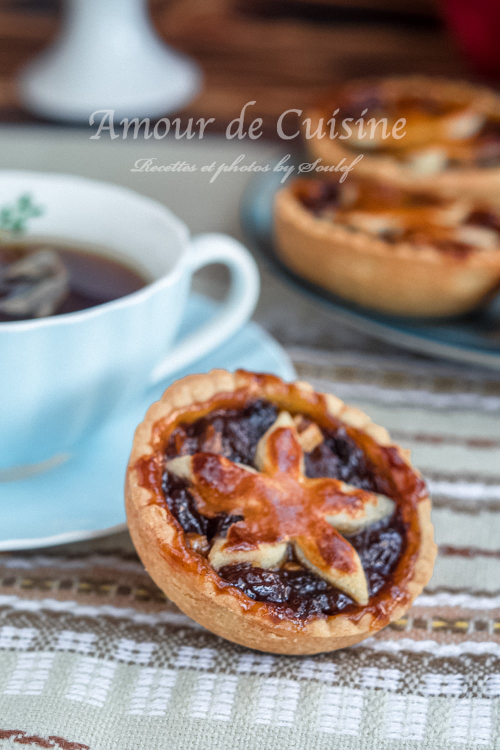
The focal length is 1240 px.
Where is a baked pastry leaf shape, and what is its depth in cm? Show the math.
Pixel: (282, 510)
Opposite edges: (175, 458), (357, 553)
Size in pixels = √((357 - 175)² + (553 - 458)²) = 205 px
Physical size ≈ 4.9 cm
Distance from the camera = focal length × physical size / size in pixels = 1240 × 4.9 / 205 = 29.6 cm
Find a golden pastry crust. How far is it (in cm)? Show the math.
Pixel: (197, 570)
Opposite edges: (145, 417), (363, 637)
Size in pixels = √((363 - 145)² + (637 - 417)²) = 310 px
Physical size ≈ 7.2 cm
Distance from the camera = focal length × physical size / size in pixels = 1240 × 7.2 / 310 = 28.8 cm
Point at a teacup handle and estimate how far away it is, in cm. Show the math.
Pixel: (229, 308)
Opposite edges: (158, 382), (241, 244)
Size in pixels = √((241 - 158)² + (382 - 244)²) = 161 px
Physical size ≈ 4.7 cm
Distance from the camera = focal length × physical size / size in pixels = 1240 × 4.7 / 161 = 36.2 cm
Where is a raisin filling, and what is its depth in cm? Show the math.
Pixel: (318, 463)
Opposite edges: (181, 425), (378, 589)
Size in pixels = √((378 - 181)² + (589 - 425)²) = 256 px
Physical size ≈ 6.3 cm
Distance from the camera = focal length × physical size / size in pixels = 1240 × 6.3 / 256 = 30.5 cm
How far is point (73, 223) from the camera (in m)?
0.373
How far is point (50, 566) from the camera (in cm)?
31.8
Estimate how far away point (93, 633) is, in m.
0.301
